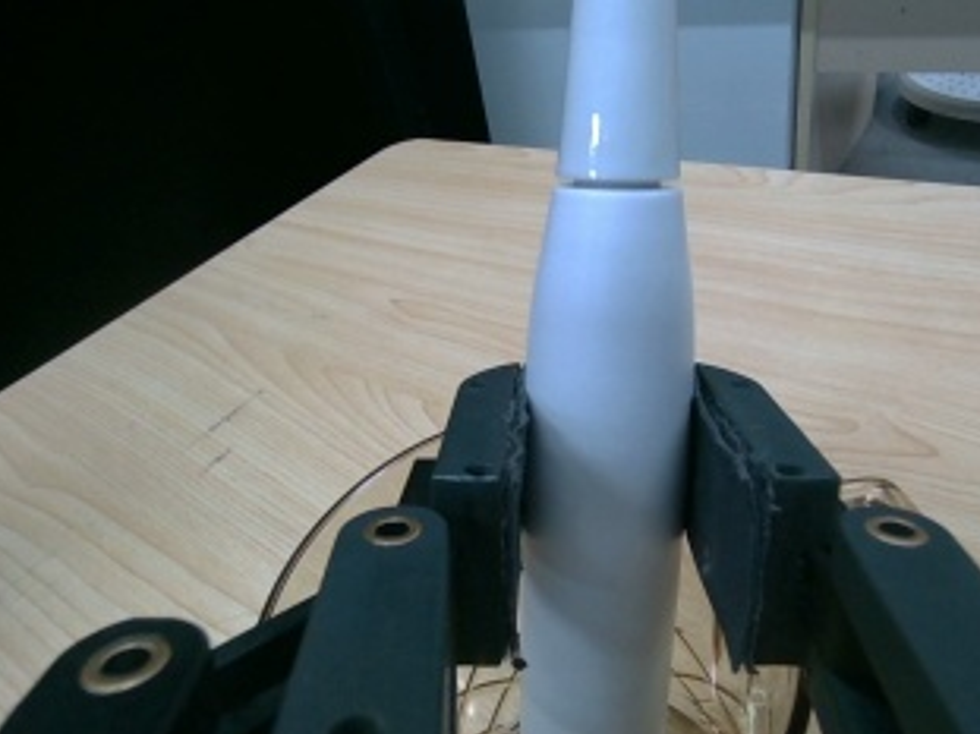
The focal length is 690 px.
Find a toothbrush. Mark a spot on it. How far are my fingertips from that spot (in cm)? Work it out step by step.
Where the fingertips would meet: at (601, 417), depth ≈ 11.2 cm
Toothbrush: at (606, 392), depth ≈ 8.8 cm
Ahead = object depth − fingertip depth = 8.8 − 11.2 = -2.4 cm
Right of the fingertips ≈ -0.1 cm
Down from the fingertips ≈ -0.5 cm
Distance = √(ahead² + right² + down²) = √((-2.4)² + (-0.1)² + (-0.5)²) = 2.5 cm
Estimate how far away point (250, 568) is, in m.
0.24
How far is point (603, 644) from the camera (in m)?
0.09
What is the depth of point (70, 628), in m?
0.23
